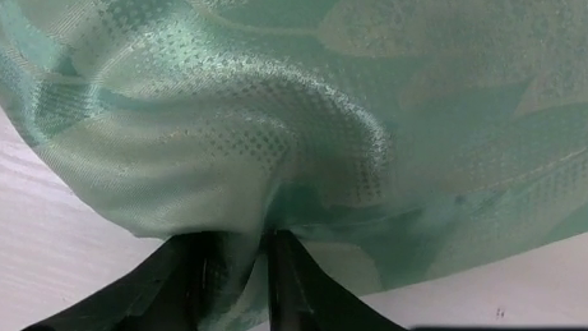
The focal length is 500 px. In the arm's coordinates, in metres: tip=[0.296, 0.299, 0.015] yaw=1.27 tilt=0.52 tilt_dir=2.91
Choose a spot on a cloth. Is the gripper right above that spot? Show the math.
Cloth: at (388, 67)
Spot straight below the gripper: (234, 242)
Offset right in the picture ≈ 0.039 m
Offset up in the picture ≈ 0.053 m
Picture right, in the arm's axes = (cos(yaw), sin(yaw)) = (cos(1.27), sin(1.27)) = (0.296, 0.955)
Picture up, in the arm's axes = (-sin(yaw), cos(yaw)) = (-0.955, 0.296)
Move = offset right × picture right + offset up × picture up = 0.039 × (0.296, 0.955) + 0.053 × (-0.955, 0.296) = (-0.039, 0.053) m
Target = tip + move = (0.296, 0.299) + (-0.039, 0.053) = (0.257, 0.352) m
Distance to move = √((-0.039)² + 0.053²) = 0.066 m
Lined up (within 0.02 m)? 0.066 ≥ 0.02, so no
